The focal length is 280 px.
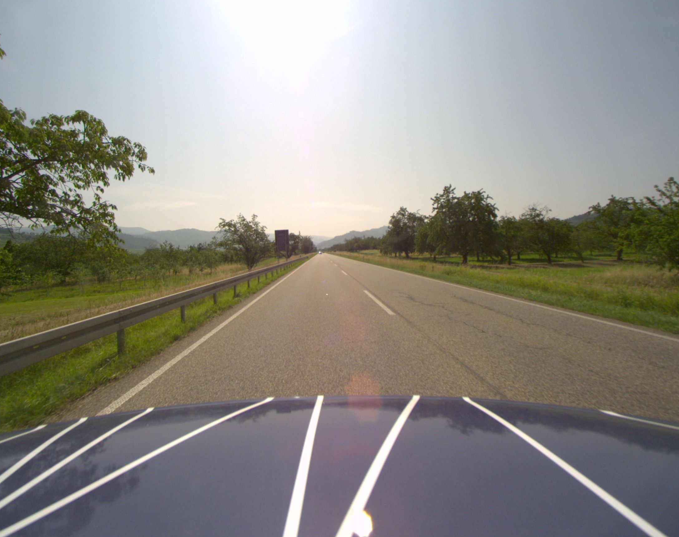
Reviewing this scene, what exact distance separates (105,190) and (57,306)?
22.9 m

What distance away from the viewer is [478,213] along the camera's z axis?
40588 mm

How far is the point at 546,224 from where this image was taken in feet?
162

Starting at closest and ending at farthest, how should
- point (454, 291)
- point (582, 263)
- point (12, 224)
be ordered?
point (12, 224) → point (454, 291) → point (582, 263)

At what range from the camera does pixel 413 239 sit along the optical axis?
205 feet

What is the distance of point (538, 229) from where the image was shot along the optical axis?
48.0 meters

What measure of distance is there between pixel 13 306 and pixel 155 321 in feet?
107

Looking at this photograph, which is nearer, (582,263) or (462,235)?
(462,235)

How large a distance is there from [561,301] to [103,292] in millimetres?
39288

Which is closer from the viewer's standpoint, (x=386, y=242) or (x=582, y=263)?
(x=582, y=263)

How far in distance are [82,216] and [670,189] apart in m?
30.1

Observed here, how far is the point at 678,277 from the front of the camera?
19080 millimetres

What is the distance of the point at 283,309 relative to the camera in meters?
8.34

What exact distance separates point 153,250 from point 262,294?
59.6 metres

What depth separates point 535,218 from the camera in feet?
159

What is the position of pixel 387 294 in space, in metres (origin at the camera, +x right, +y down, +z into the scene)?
(1.75, 0.95, 10.69)

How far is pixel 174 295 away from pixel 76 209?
12.5 ft

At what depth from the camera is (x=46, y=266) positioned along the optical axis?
5501 cm

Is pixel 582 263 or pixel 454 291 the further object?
pixel 582 263

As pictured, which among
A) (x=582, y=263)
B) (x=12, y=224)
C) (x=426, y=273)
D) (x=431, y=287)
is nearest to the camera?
(x=12, y=224)

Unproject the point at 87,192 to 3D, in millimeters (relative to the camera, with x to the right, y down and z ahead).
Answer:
(-6670, -1995, 6985)

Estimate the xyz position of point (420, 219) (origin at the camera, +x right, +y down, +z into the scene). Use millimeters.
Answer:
(17503, -10591, 62262)

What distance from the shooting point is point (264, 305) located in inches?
360
